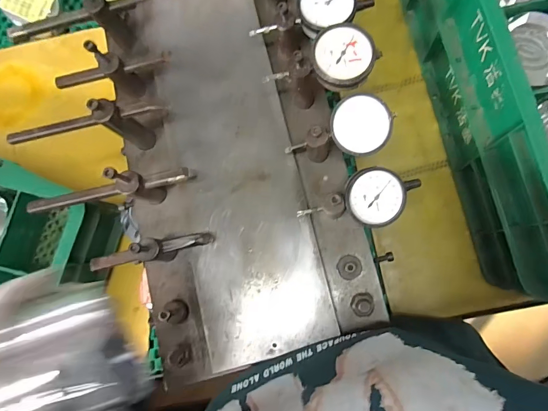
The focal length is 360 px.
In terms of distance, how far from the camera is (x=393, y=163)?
20.10 inches

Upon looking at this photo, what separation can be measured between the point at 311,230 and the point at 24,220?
0.394 metres

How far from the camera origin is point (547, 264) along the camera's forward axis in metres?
0.313

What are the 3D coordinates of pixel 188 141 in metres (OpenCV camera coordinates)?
(-0.086, -0.067, 0.382)

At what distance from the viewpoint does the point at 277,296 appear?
0.347 metres

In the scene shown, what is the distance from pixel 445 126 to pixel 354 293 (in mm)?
302

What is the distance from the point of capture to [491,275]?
1.444 feet

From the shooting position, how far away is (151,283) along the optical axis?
14.68 inches

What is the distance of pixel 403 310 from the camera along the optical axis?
472 mm

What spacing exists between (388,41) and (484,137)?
0.240 metres

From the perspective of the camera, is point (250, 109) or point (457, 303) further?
point (457, 303)

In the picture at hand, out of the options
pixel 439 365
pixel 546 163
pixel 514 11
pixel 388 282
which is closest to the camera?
pixel 439 365

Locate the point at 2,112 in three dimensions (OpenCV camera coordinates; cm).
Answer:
(-42.3, -14.8, 61.3)

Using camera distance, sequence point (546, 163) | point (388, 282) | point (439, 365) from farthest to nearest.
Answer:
point (388, 282) → point (546, 163) → point (439, 365)

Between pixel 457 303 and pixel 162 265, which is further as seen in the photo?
pixel 457 303

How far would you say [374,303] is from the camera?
1.116 feet

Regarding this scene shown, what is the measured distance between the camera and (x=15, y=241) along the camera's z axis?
1.654 feet

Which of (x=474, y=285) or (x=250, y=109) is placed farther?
(x=474, y=285)

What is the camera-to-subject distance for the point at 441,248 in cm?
49.1

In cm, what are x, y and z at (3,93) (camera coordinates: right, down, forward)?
(-41.8, -17.7, 60.8)

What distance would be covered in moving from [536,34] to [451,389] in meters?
0.365

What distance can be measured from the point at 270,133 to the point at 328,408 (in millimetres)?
255

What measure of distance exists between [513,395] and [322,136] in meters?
0.229
